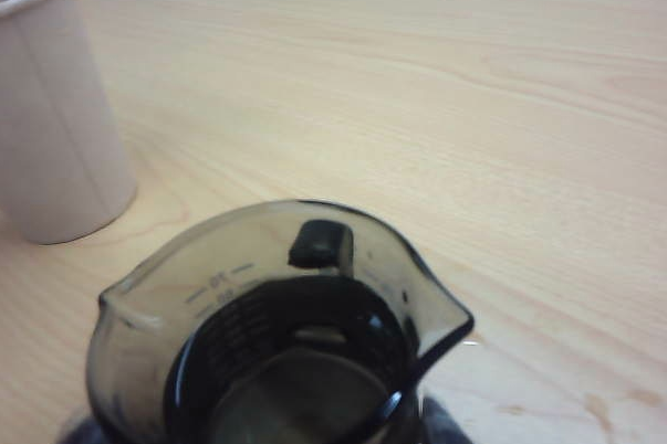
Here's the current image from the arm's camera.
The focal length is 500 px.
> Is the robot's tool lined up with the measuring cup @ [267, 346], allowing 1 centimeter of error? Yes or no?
No
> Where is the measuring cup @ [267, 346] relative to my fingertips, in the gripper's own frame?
Left by 0.007 m; down by 0.026 m; forward by 0.039 m
